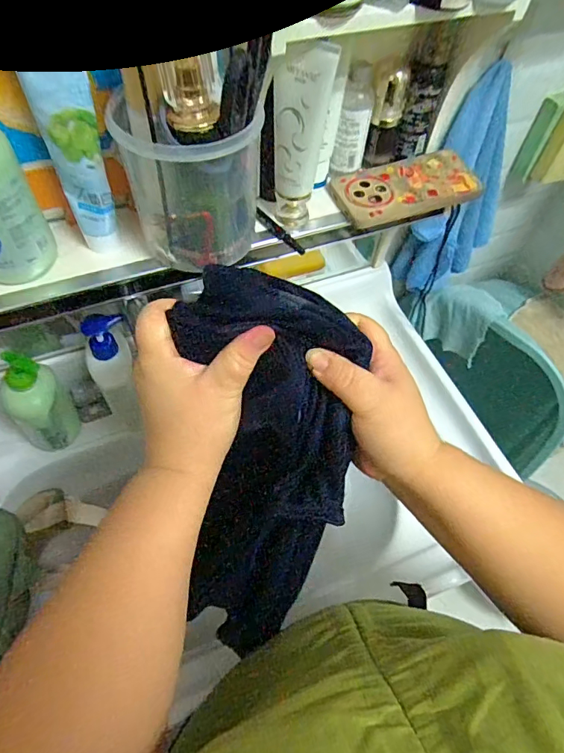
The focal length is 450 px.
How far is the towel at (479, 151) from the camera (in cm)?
66.6
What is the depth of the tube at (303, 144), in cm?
42.3
